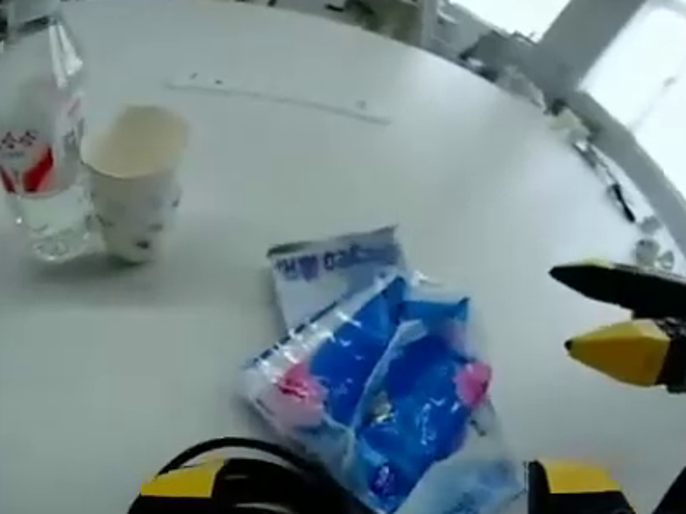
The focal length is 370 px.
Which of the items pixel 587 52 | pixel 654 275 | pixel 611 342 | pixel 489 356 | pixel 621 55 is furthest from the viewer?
pixel 587 52

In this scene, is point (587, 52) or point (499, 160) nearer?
point (499, 160)

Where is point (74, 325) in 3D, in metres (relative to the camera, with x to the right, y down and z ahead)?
(-0.161, 0.033, 0.171)

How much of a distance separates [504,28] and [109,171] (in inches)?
145.66

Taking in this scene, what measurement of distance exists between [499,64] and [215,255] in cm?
236.1

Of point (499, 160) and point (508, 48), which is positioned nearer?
point (499, 160)

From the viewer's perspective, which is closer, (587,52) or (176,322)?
(176,322)

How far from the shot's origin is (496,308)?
0.309 m

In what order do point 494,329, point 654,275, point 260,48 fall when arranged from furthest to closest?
point 260,48
point 494,329
point 654,275

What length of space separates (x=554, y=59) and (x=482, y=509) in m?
2.906

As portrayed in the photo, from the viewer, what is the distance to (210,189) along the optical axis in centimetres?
28.0

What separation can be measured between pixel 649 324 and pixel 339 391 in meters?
0.161

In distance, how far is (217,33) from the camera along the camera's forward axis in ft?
1.763

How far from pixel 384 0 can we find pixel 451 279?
12.827 ft

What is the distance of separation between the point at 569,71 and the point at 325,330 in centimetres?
290.8

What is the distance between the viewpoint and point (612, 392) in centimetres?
30.4

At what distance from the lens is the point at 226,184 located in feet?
0.952

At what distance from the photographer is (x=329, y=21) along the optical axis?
2.717 ft

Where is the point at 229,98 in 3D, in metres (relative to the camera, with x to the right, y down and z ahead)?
(-0.133, -0.188, 0.386)

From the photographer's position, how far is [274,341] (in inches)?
8.42

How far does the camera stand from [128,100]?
0.329 m

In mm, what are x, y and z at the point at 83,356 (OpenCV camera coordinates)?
(-148, 49, 163)

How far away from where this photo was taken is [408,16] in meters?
2.816
